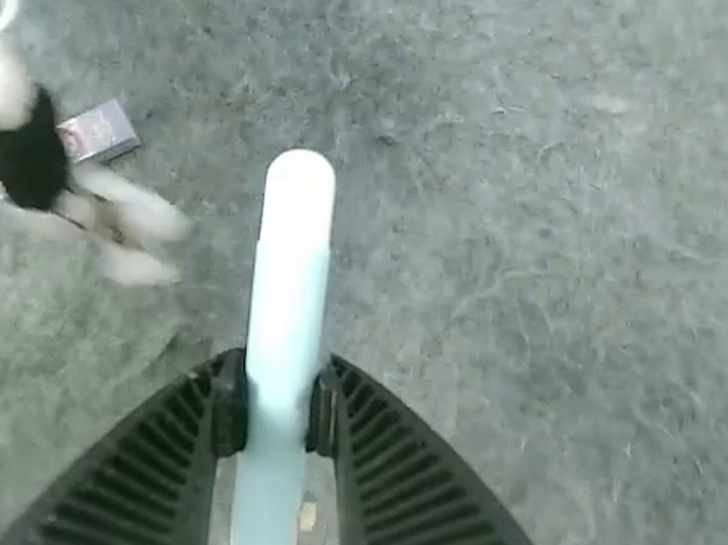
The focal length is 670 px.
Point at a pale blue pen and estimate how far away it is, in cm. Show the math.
Pixel: (286, 266)
Edge pixels: (248, 383), (311, 389)
Size in the image = sqrt((311 - 248)^2 + (389 - 383)^2) = 63 px
Actual size ≈ 1.2 cm
Distance = focal length * actual size / size in the image = 670 * 1.2 / 63 = 12.8 cm
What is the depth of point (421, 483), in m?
0.099
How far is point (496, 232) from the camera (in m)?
0.287
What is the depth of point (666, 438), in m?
0.283
